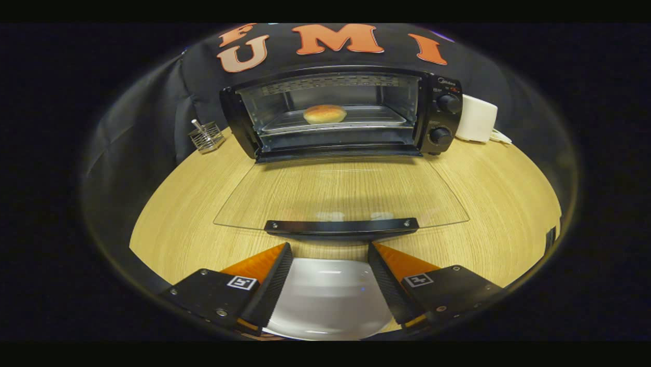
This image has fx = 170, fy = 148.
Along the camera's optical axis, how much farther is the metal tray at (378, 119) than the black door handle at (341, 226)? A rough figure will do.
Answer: 103mm
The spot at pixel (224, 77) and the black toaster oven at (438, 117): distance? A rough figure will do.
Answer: 919mm
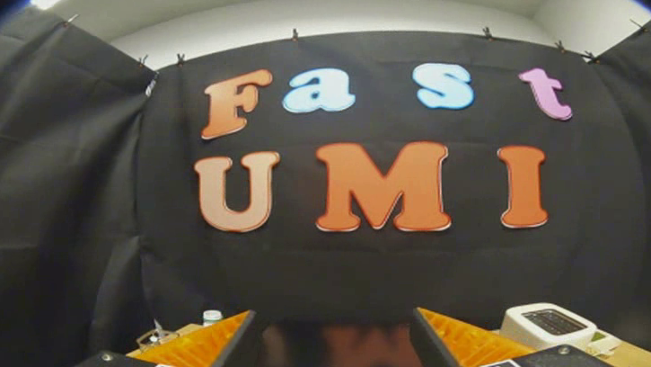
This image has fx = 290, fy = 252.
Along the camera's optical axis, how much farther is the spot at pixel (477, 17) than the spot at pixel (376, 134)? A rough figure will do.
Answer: 487mm
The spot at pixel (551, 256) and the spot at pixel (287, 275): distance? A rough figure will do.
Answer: 740mm
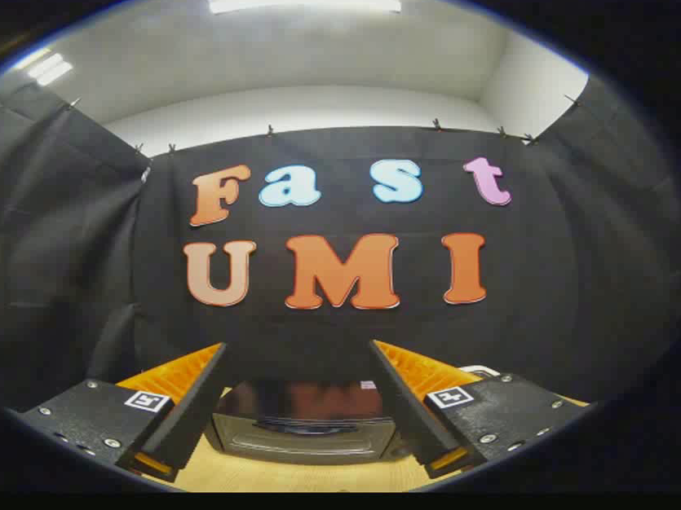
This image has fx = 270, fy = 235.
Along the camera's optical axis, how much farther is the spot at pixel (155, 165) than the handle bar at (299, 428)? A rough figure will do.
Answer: 581mm
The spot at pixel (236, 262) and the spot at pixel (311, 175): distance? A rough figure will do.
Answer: 419mm
